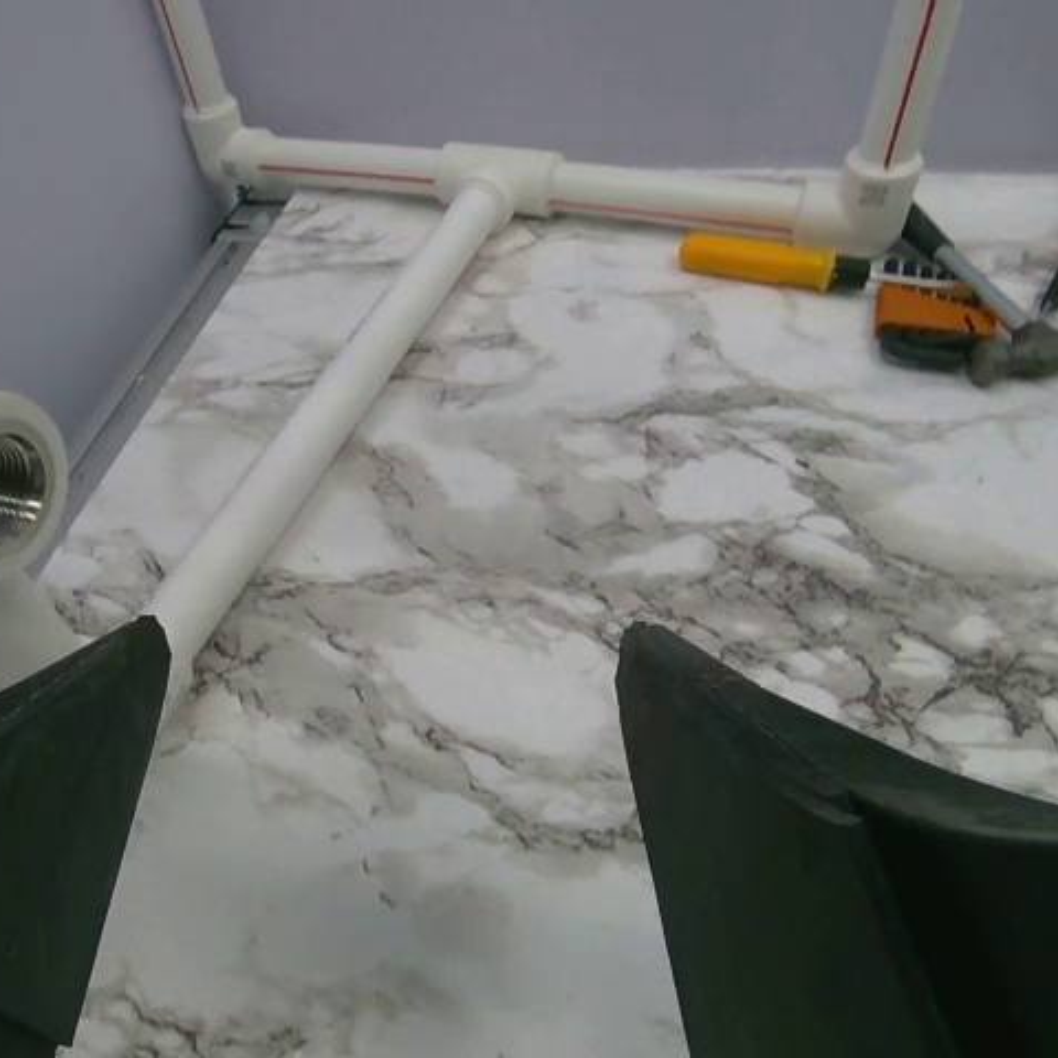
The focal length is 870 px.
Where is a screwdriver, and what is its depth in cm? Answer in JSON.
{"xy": [768, 263], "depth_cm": 41.6}
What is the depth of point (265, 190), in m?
0.543
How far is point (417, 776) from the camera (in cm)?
27.6
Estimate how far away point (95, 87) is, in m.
0.442
